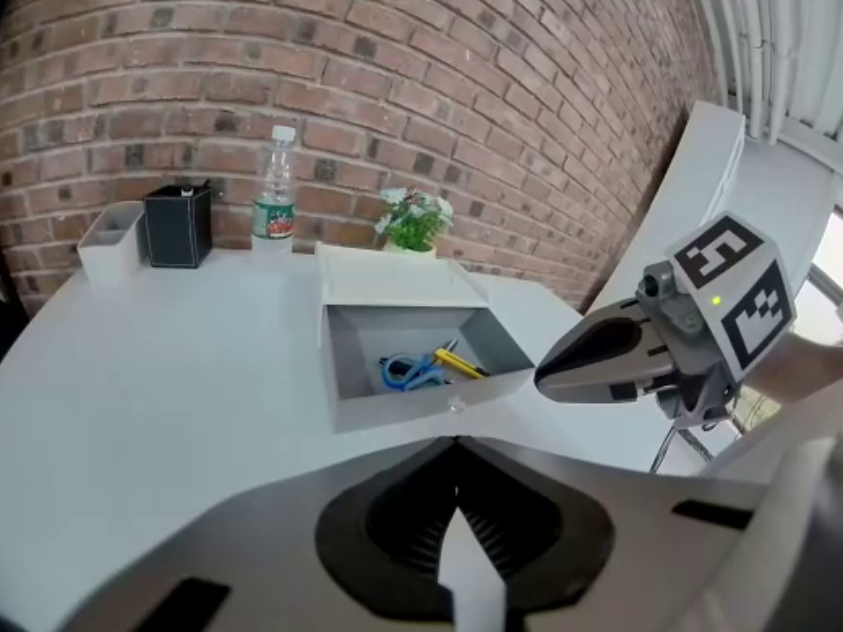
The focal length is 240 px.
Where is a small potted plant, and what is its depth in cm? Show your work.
Pixel: (417, 214)
Opposite edges: (385, 217), (444, 228)
Apparent span = sqrt((444 - 385)^2 + (228 - 217)^2) = 60 px
Real span ≈ 10.2 cm
Distance from the camera = focal length * real span / apparent span = 240 * 10.2 / 60 = 40.8 cm
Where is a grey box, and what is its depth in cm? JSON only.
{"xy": [359, 334], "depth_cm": 28.3}
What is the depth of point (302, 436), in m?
0.175
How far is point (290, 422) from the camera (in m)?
0.181
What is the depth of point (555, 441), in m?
0.264
